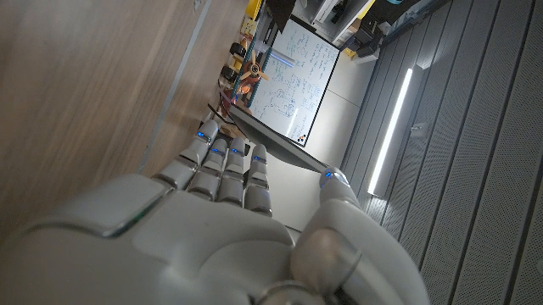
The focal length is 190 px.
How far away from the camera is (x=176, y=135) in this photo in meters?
0.37

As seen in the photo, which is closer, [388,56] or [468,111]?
[468,111]

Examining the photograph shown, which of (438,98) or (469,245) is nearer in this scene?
(469,245)

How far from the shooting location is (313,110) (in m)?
2.21

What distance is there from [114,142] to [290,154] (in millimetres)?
481

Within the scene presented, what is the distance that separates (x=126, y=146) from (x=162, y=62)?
97 mm

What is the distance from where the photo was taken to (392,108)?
2116 millimetres

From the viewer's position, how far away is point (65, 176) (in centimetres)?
14.3

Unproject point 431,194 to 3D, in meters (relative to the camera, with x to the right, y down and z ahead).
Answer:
(1.247, 0.264, 1.433)

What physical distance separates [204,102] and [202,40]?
0.19 meters

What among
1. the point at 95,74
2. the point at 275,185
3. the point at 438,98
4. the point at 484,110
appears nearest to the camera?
the point at 95,74

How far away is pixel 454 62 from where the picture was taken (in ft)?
5.30

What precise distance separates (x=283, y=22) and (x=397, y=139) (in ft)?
5.21

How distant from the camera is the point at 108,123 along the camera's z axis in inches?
6.54

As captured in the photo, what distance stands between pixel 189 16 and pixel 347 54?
9.291ft

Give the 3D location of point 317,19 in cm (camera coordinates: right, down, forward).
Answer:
(58.3, -148.3, 219.6)

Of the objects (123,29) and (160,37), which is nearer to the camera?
(123,29)

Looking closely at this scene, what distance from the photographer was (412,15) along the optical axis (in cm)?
220.4

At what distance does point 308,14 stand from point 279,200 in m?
2.11

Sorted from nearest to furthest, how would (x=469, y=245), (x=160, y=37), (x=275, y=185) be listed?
(x=160, y=37), (x=469, y=245), (x=275, y=185)

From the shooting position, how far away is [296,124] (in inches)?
85.67

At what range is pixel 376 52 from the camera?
7.561ft

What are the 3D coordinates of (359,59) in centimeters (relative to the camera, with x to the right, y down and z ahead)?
(121.3, -119.4, 249.2)
